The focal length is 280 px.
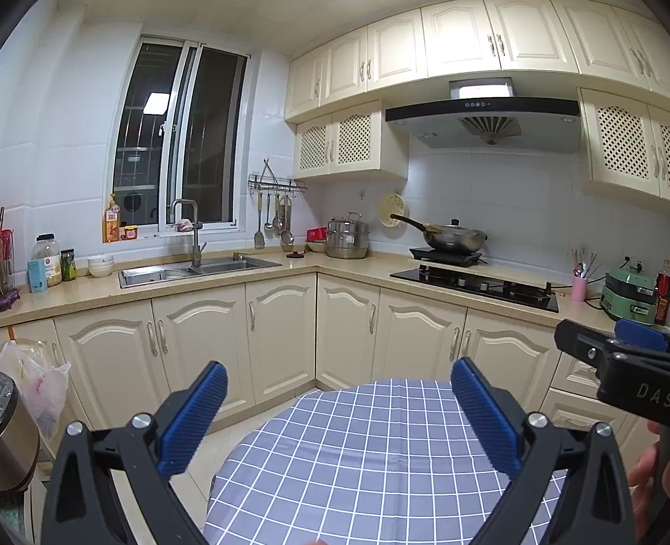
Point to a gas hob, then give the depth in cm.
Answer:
(474,285), 102.1 cm

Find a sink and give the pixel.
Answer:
[193, 270]

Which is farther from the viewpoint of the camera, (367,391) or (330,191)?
(330,191)

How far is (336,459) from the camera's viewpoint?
1.090 ft

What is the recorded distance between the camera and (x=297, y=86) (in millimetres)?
1645

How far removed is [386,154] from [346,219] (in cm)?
49.3

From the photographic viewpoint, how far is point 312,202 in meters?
2.09

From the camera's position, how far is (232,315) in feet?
3.74

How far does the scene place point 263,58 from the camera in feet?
4.96

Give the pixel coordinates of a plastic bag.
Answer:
[37, 383]

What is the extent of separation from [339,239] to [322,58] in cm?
127.7

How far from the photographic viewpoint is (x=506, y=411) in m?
0.07

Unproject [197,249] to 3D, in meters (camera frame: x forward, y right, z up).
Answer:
(1.377, -0.758, 0.135)

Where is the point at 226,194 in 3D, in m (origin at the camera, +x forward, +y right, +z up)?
(1.683, -0.720, 0.521)

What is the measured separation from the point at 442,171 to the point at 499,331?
102.9 cm

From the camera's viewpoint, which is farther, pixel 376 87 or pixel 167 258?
pixel 167 258

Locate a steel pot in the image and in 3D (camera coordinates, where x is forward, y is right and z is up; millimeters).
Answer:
(347, 241), at (1710, 78, 196)

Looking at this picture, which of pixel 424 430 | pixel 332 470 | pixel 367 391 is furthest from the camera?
pixel 367 391

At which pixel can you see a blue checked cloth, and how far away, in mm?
(372, 468), 313 mm

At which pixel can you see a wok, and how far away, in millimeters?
[452, 238], 1172 millimeters

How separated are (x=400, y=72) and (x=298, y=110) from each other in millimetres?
809

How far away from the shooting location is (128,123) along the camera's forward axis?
1109 mm

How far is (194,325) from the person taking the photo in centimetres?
100.8
